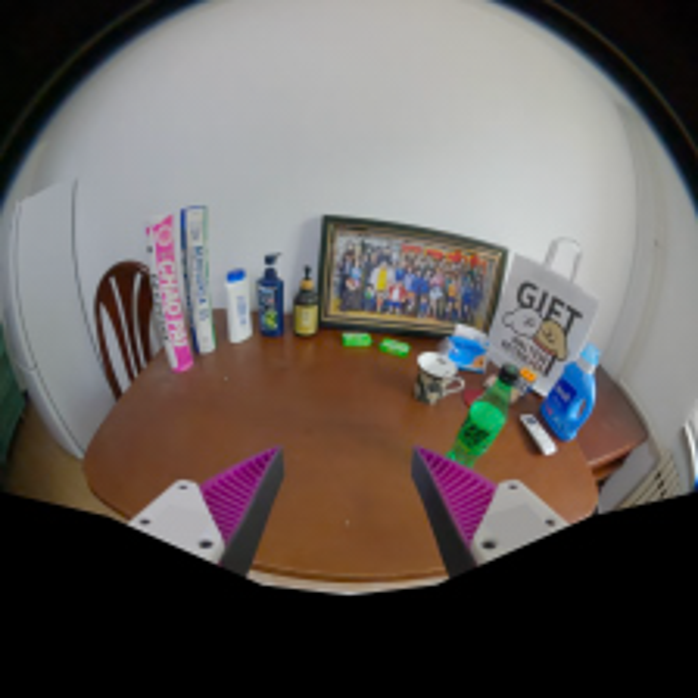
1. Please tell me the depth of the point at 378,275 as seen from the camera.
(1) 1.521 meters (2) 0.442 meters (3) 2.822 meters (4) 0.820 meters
4
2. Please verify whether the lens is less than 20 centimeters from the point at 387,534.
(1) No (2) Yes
1
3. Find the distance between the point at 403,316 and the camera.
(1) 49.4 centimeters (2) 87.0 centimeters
2
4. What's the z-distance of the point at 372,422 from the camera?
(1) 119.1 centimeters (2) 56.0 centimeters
2
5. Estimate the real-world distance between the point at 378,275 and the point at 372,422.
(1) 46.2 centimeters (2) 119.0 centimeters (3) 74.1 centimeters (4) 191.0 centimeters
1
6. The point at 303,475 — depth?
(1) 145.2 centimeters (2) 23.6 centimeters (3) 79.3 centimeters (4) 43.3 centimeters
4
